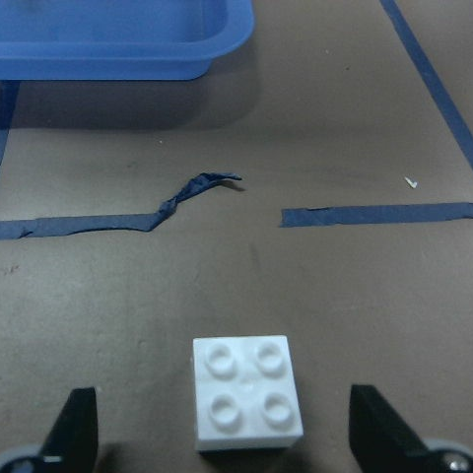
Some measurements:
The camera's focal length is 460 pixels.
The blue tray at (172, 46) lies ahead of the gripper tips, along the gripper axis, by eight centimetres.
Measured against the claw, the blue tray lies left.
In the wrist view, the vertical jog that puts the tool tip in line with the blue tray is fourteen centimetres up.
